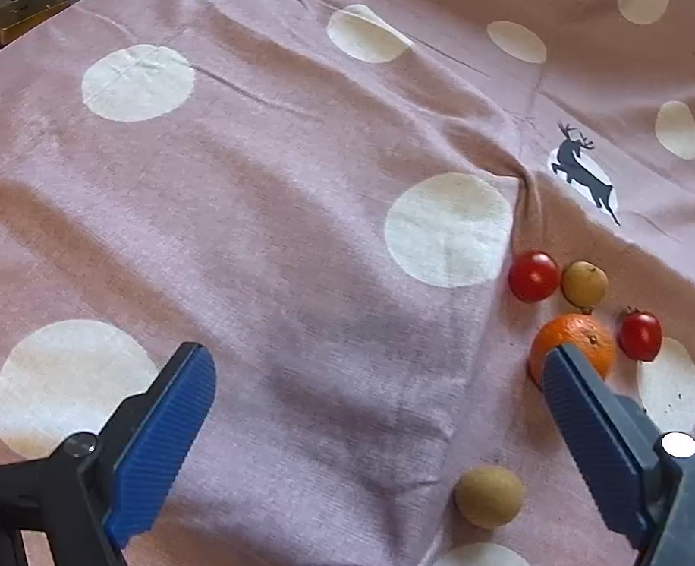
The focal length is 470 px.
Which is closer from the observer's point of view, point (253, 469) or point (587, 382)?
point (587, 382)

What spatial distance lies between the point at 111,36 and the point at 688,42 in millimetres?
561

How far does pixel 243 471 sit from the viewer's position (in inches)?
5.76

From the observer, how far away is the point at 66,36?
23.0 cm

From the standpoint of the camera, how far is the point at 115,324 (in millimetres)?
168

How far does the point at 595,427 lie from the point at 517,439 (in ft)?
0.409

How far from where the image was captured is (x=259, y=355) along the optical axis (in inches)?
7.16

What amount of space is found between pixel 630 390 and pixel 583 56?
0.351 metres

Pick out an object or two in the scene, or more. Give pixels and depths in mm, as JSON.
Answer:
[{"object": "small round brownish-yellow fruit", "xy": [585, 283], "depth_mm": 234}, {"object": "small red tomato", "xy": [533, 276], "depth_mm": 226}, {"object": "cloth", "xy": [497, 373], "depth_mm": 209}]

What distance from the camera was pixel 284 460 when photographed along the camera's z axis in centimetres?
15.6

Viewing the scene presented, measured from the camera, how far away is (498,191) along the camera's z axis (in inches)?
8.95

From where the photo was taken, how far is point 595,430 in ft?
0.264

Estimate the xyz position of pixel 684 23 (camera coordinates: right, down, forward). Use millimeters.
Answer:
(378, -282, 360)

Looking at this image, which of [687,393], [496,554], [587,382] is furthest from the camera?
[687,393]

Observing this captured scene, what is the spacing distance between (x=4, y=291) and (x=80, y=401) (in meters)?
0.058

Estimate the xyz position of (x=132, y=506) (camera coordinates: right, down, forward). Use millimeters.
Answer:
(-38, 40, 69)

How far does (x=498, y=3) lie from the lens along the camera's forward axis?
402 millimetres

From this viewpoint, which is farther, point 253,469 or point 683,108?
point 683,108
